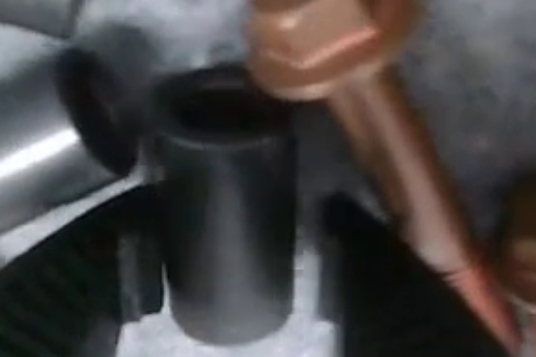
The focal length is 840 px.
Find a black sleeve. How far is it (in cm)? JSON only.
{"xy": [227, 160], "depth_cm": 9.5}
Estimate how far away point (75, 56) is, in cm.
10.4
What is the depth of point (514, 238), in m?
0.109
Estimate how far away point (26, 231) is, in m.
0.126
